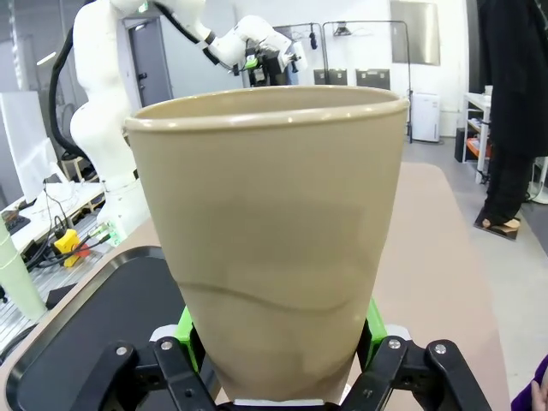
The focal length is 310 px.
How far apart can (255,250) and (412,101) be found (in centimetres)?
388.9

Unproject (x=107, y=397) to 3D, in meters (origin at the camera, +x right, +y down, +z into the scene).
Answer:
(-0.050, 0.053, 0.069)

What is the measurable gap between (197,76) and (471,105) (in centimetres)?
341.5

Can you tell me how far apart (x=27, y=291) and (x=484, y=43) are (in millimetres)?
2527

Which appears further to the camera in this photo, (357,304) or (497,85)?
(497,85)

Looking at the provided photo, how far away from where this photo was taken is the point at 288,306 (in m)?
0.077

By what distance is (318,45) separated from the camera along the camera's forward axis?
131.40 inches

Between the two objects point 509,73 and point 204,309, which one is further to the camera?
point 509,73

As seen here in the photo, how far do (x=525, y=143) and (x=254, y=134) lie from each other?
1.938 m

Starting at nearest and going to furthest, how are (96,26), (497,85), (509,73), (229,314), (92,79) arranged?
(229,314) → (96,26) → (92,79) → (509,73) → (497,85)

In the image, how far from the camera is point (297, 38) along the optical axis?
335.6 centimetres

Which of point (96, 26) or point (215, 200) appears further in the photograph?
point (96, 26)

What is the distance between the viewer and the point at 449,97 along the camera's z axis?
10.581 feet

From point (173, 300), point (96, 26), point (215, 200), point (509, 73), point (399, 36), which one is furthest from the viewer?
point (399, 36)

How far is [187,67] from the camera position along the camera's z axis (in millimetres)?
3807

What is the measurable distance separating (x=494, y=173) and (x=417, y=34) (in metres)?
2.224

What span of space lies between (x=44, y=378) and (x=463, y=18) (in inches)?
169.53

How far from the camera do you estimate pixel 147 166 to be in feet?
0.210

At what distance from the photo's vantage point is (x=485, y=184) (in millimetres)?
2317

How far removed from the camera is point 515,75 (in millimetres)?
1216

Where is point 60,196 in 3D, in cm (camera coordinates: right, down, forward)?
(-83.2, -6.5, 98.2)

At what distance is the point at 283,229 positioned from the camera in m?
0.064

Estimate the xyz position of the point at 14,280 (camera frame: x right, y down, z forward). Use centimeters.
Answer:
(-57.5, 14.6, 48.8)
